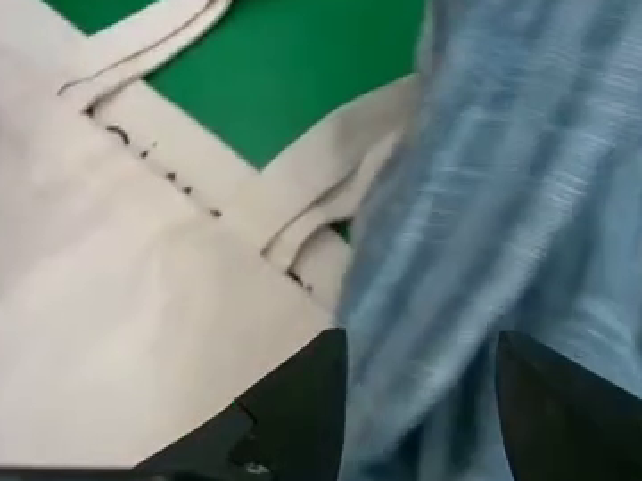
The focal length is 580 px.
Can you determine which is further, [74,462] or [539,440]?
[74,462]

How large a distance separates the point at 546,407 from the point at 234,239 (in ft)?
0.562

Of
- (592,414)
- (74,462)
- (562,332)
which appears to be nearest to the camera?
(592,414)

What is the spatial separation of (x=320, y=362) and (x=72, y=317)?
6.38 inches

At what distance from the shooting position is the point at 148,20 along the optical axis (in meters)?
0.292

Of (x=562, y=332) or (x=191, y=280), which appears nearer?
(x=562, y=332)

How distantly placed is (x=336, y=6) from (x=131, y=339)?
0.648 ft

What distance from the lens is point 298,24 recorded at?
11.72 inches

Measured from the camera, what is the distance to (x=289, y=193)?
0.242 meters

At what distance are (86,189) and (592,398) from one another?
22.2 cm

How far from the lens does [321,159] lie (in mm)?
250

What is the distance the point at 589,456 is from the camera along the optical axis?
0.067 m

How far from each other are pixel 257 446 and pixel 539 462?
4.4 cm

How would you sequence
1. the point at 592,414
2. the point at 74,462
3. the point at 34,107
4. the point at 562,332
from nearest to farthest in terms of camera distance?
the point at 592,414, the point at 562,332, the point at 74,462, the point at 34,107

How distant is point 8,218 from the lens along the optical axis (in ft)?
0.785

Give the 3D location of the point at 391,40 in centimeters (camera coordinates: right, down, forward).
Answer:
(3.6, -10.2, 29.4)

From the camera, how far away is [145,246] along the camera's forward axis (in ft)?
0.769

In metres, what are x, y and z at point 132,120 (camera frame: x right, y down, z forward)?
(-0.084, -0.054, 0.265)

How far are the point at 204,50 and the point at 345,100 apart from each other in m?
0.075

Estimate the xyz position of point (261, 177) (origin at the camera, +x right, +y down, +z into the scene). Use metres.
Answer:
(-0.025, -0.027, 0.247)

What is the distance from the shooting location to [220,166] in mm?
254

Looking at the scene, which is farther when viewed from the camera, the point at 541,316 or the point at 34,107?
the point at 34,107

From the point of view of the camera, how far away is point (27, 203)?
0.242 metres
